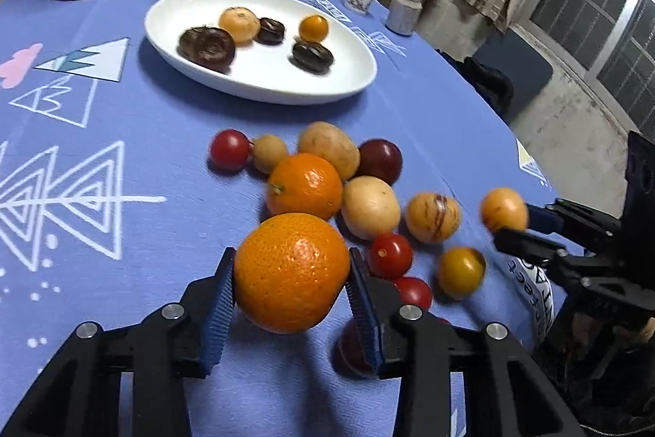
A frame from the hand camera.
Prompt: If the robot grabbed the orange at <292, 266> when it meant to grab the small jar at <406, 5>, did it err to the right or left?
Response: left

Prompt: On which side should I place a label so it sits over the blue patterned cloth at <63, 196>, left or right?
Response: left

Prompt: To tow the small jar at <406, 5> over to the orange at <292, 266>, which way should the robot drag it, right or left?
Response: left

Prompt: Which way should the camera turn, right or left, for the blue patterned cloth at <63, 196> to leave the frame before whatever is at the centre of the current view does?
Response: right

